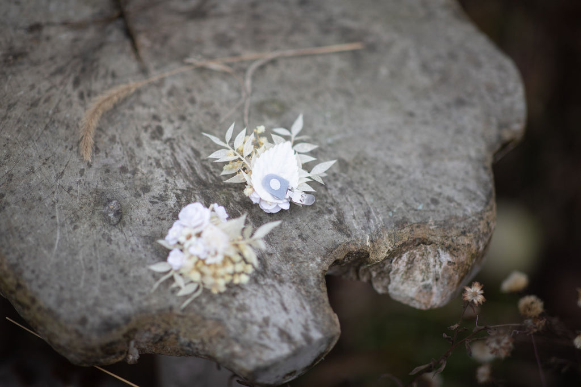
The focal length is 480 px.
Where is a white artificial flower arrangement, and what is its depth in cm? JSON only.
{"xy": [270, 165], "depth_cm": 27.9}
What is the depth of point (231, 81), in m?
0.347
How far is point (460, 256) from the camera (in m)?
0.298
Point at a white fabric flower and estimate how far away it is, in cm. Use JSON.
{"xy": [273, 177], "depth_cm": 27.8}
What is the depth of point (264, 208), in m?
0.281
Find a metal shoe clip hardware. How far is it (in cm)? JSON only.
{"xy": [285, 190], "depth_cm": 27.6}
